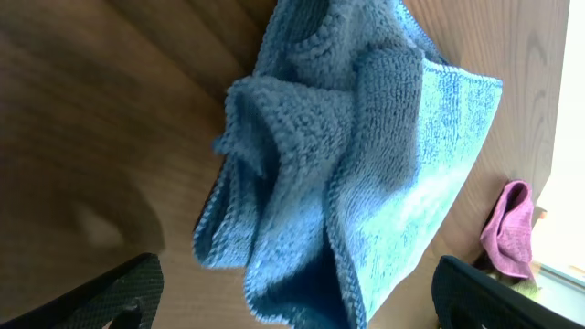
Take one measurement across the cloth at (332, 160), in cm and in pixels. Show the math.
Physical size ≈ 15.5 cm
Edges: (249, 306), (413, 19)
Size in pixels = √((413 − 249)² + (306 − 19)²) = 331 px
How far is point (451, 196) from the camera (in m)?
0.169
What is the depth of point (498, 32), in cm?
24.0
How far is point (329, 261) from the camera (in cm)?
11.9
